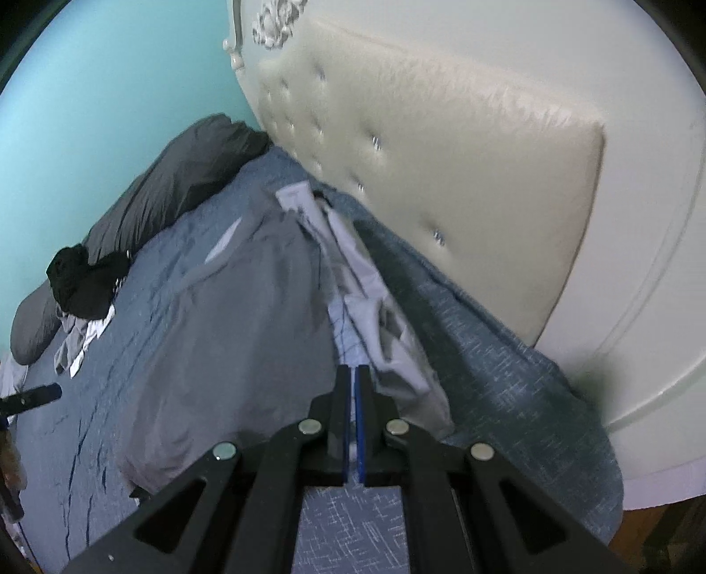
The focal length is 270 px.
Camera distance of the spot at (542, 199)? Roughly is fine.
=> approx. 14cm
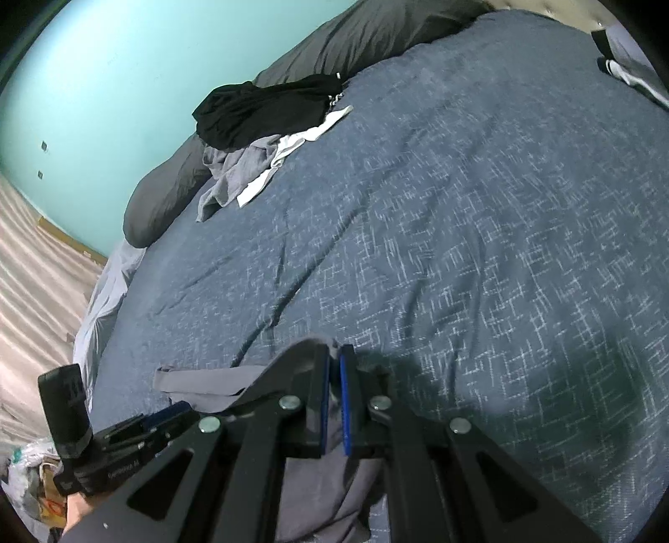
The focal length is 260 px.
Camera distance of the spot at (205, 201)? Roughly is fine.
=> approx. 53cm
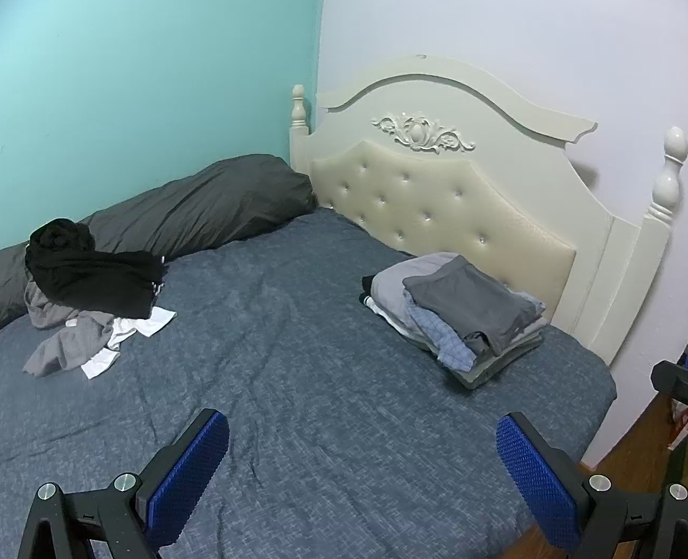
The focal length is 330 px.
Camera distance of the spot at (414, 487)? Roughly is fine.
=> approx. 40cm
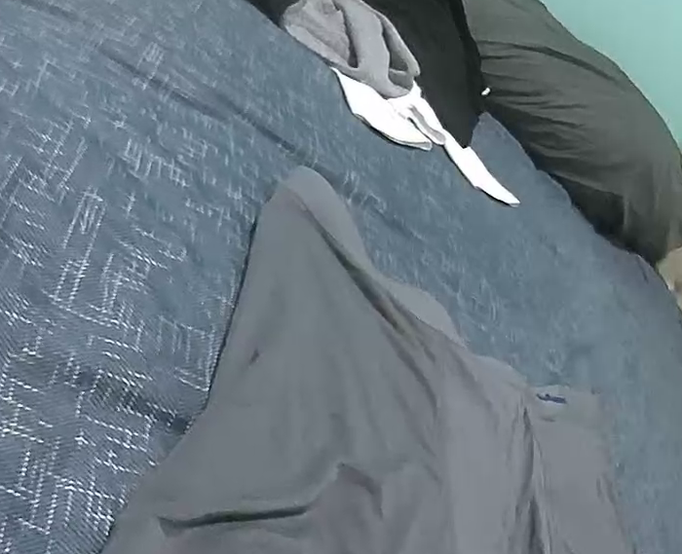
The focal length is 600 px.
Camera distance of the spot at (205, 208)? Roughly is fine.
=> approx. 25cm
